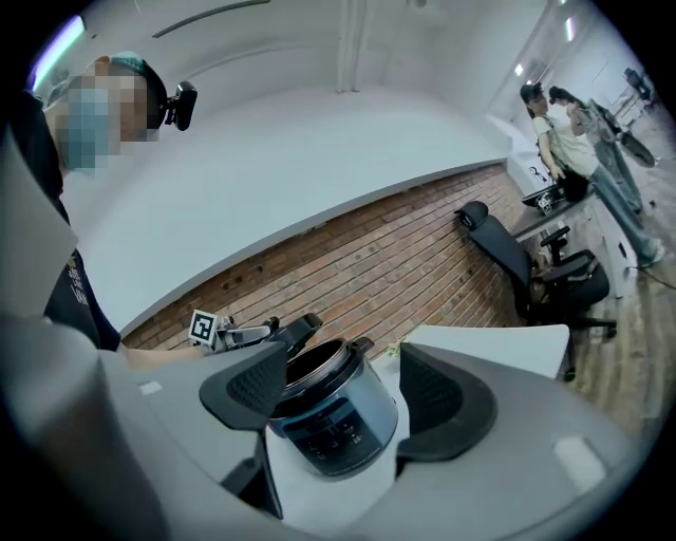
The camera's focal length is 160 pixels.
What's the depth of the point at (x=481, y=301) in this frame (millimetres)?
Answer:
The point at (x=481, y=301) sits about 774 millimetres away.
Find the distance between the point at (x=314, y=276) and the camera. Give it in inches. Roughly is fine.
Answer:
I'd estimate 29 inches.
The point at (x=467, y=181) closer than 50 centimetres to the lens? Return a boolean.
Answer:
False
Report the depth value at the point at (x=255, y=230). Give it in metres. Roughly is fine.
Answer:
The camera is 0.62 metres from the point at (x=255, y=230).
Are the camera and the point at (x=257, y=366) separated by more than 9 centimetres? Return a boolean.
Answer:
False
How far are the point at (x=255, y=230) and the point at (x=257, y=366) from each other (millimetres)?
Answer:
Around 679 millimetres.
